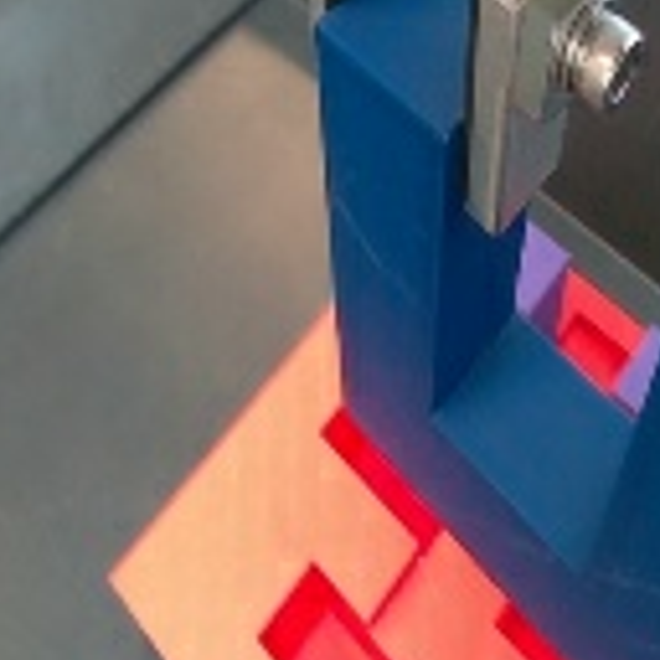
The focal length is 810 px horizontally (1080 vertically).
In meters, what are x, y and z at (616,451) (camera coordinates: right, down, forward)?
(0.063, 0.020, 0.173)

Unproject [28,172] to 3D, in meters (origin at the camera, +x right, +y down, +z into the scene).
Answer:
(-0.191, -0.076, 0.520)

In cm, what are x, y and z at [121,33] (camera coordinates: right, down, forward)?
(-14.0, -15.0, 54.3)

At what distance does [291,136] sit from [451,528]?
0.356 metres

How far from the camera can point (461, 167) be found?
0.134 m

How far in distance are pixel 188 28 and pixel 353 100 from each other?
1.489 feet

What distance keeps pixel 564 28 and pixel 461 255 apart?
0.160 ft

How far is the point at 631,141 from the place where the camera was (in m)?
0.424

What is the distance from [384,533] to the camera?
35.4cm

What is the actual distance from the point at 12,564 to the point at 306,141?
25.3cm

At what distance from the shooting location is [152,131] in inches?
21.35

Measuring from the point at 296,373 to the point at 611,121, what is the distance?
0.661 feet

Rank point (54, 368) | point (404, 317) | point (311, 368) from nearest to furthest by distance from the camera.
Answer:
point (404, 317)
point (311, 368)
point (54, 368)

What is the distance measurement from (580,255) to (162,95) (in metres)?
0.290

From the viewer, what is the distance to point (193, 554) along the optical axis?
36.0 cm

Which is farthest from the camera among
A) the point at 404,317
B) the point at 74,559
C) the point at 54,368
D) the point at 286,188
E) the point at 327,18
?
the point at 286,188

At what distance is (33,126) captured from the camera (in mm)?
521

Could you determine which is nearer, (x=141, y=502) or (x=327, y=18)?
(x=327, y=18)

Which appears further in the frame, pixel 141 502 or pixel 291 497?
pixel 141 502

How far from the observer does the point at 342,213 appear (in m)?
0.162

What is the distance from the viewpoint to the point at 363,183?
0.150 meters

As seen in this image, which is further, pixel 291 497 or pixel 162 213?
pixel 162 213

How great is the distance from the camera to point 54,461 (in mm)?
450
